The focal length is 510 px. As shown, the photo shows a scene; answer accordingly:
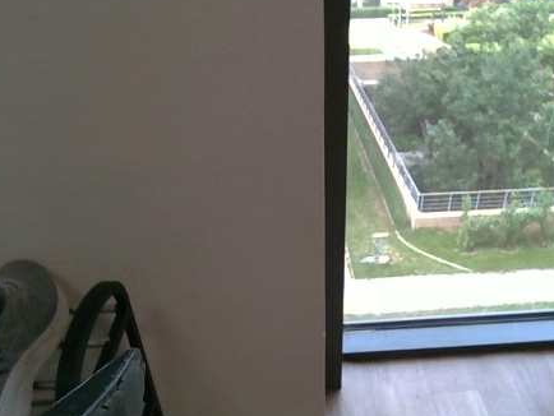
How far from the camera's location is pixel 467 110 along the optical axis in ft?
3.02

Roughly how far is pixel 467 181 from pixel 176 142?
2.184 feet

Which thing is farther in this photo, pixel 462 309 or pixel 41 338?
pixel 462 309

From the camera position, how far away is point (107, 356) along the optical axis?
1.767 feet

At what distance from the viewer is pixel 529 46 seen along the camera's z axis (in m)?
0.87

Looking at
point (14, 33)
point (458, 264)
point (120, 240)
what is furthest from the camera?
point (458, 264)

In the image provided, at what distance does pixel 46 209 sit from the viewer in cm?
58.4

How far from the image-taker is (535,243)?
1.09 m

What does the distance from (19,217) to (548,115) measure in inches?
34.99

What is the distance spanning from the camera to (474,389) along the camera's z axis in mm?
1054

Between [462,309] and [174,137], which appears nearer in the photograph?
[174,137]

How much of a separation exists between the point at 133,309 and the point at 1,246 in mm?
164

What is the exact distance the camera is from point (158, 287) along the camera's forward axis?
637 millimetres

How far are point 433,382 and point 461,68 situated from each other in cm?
66.1

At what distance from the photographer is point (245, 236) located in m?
0.61

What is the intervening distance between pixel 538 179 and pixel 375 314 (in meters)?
0.46

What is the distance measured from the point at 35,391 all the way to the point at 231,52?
15.71 inches

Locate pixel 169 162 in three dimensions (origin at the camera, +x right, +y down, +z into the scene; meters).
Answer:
(-0.114, -0.047, 0.561)

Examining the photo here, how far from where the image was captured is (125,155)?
0.56 metres

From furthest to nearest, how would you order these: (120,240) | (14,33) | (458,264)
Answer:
(458,264), (120,240), (14,33)

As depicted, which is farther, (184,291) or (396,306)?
(396,306)

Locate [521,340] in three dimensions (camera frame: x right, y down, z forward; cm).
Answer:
(57.6, 31.0, 113.3)

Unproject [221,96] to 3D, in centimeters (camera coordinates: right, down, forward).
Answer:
(-5.5, -11.1, 52.7)
